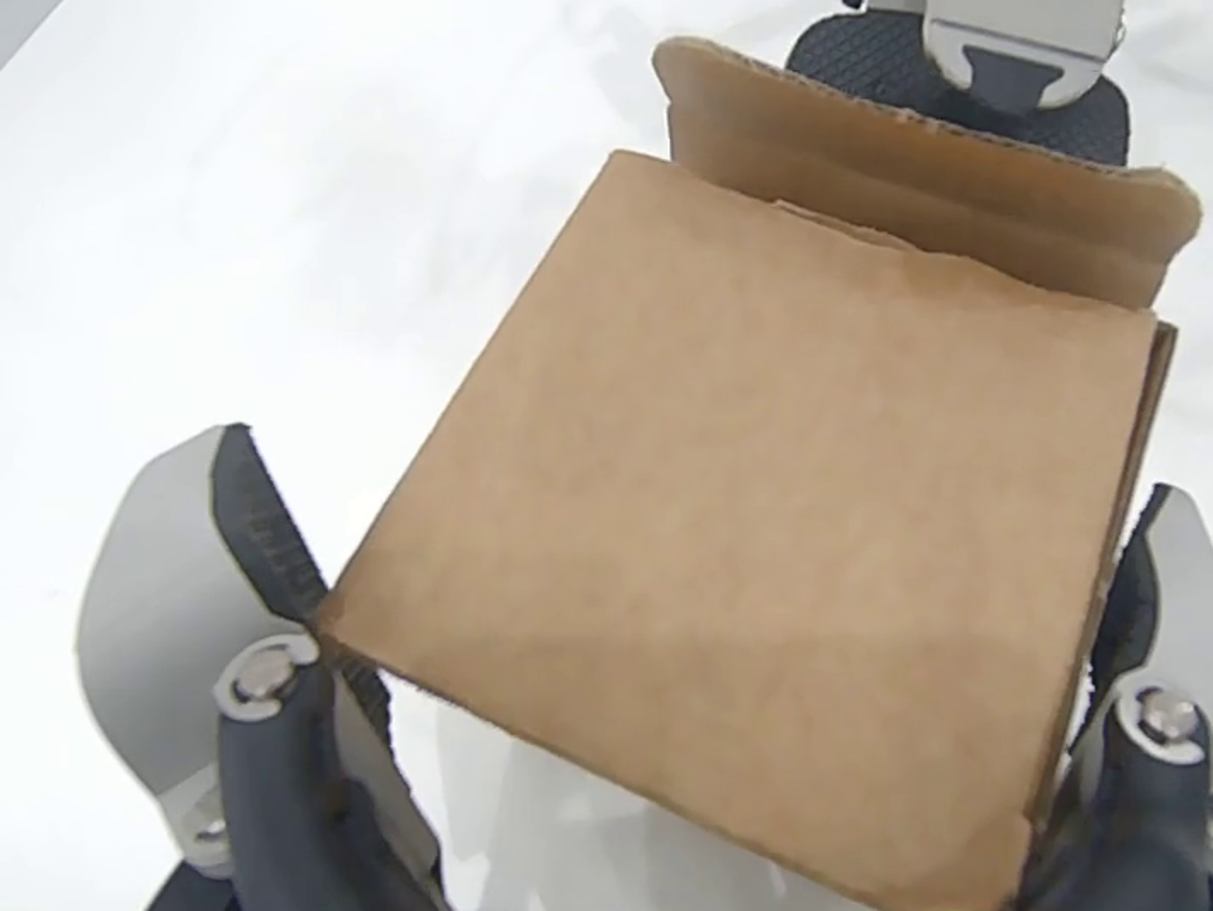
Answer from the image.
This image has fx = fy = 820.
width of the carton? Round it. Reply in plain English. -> 8 cm wide.
